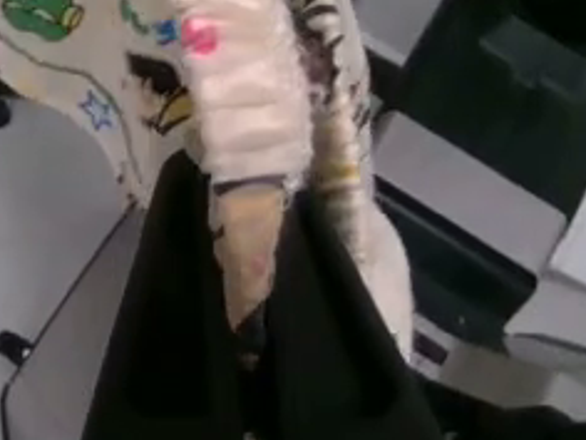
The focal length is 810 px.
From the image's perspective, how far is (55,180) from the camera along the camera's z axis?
1093 millimetres

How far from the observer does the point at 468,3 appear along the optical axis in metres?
0.633

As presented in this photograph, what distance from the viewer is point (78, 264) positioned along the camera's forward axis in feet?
3.474

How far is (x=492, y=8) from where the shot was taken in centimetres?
63.0

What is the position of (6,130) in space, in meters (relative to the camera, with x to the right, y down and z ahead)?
(-0.409, -0.127, 1.104)

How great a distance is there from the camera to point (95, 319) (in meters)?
0.766

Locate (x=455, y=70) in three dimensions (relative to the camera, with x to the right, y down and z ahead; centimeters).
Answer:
(11.6, -10.9, 61.2)

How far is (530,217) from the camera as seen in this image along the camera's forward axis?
58.6 centimetres

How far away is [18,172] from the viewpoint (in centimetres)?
108.7

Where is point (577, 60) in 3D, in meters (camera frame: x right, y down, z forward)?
(0.205, -0.117, 0.627)

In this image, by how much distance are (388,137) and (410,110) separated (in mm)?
32

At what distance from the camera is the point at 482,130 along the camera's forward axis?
600 millimetres

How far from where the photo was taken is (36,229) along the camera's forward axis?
1065 mm
